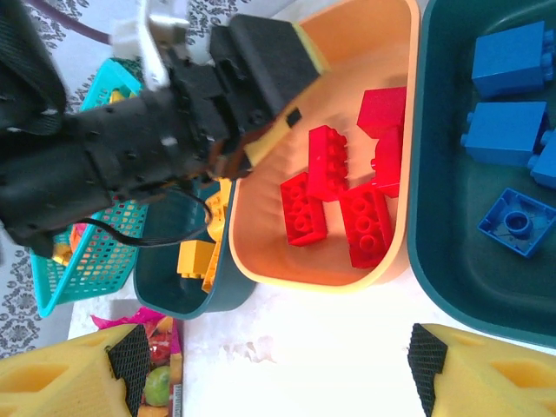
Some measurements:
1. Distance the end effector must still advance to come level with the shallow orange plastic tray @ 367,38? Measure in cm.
It's 27.7 cm.
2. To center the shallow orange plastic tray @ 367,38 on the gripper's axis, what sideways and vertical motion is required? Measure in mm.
The alignment correction needed for the shallow orange plastic tray @ 367,38 in the tool frame is 82 mm right and 80 mm up.
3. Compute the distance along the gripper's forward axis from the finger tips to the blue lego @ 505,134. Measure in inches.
It's 5.7 in.
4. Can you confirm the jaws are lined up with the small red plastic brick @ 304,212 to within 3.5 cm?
No
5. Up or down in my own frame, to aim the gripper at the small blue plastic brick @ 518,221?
For pointing at the small blue plastic brick @ 518,221, the required vertical shift in gripper coordinates is down.
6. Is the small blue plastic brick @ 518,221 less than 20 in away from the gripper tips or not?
Yes
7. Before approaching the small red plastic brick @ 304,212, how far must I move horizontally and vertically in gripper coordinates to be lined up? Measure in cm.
Aligning the claw with the small red plastic brick @ 304,212 in the gripper's own frame takes 2.5 cm right and 6.6 cm down.
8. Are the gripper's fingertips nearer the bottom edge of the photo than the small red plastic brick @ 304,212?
Yes.
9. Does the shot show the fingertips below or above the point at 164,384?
In the shot, the fingertips are above the point at 164,384.
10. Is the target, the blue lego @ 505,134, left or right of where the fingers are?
For the blue lego @ 505,134, it's right.
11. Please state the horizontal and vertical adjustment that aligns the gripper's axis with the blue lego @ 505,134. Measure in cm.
In the gripper's frame, pointing the fingers straight at the blue lego @ 505,134 calls for a shift of 14.3 cm right and 2.4 cm up.
